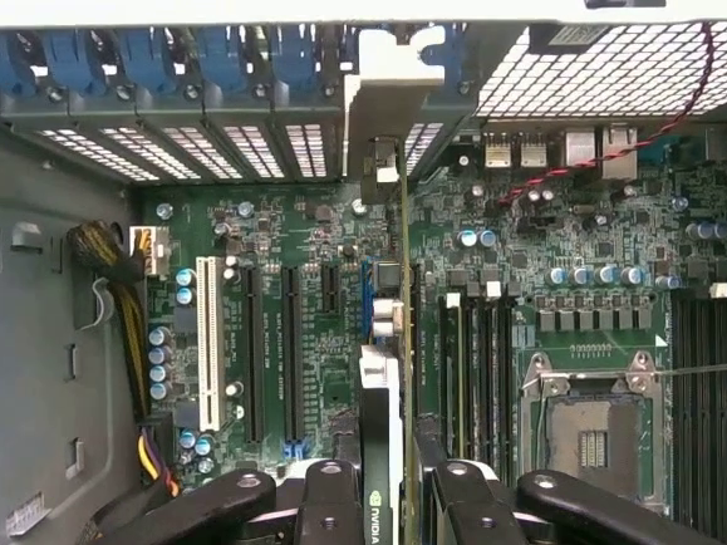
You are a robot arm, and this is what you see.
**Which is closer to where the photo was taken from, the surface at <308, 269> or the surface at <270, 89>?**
surface at <270, 89>

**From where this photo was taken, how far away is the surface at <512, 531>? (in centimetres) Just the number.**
8.0

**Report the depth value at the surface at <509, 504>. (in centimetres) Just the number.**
9.9

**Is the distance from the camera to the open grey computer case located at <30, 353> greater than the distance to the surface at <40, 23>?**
yes

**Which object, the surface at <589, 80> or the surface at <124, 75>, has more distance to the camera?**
surface at <589, 80>

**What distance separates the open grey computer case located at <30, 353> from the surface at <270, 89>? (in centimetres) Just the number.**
12.2

